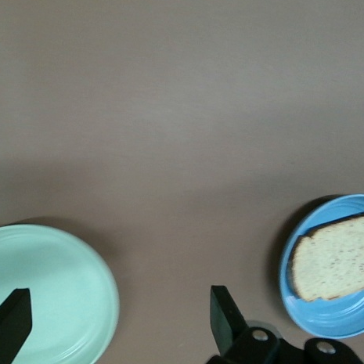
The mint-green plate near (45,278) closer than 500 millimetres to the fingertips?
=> yes
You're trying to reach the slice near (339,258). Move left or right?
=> right
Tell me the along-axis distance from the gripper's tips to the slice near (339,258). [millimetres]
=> 230
